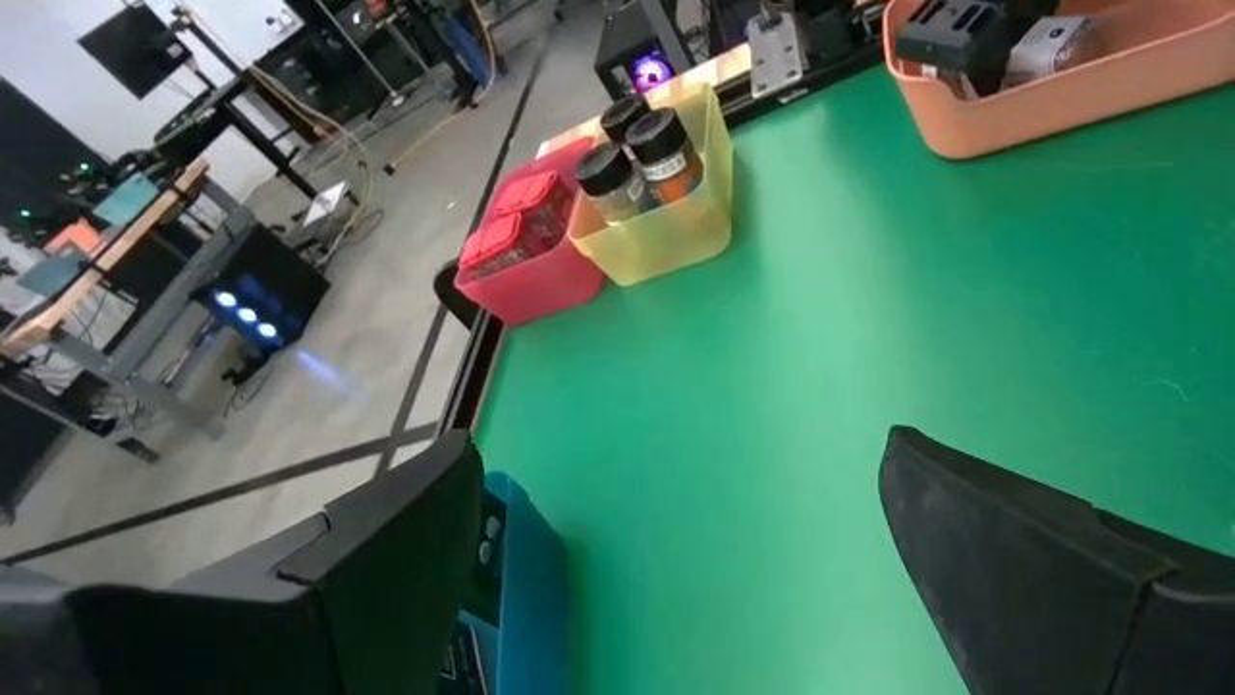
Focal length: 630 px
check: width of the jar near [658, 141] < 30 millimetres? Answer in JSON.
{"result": false}
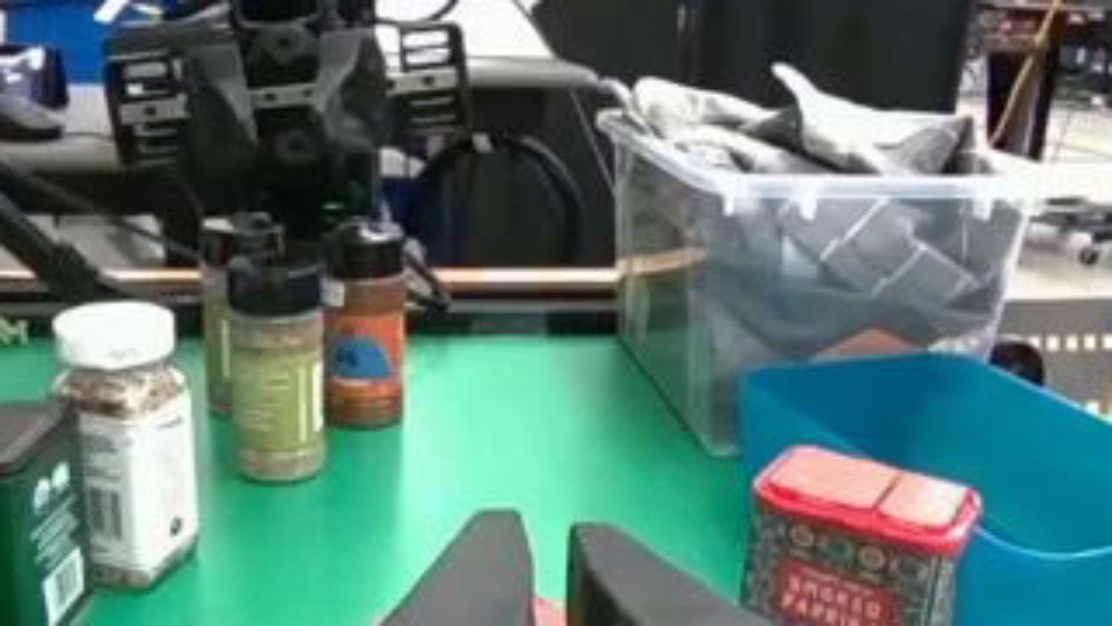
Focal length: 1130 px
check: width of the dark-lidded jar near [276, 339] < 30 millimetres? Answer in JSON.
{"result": false}
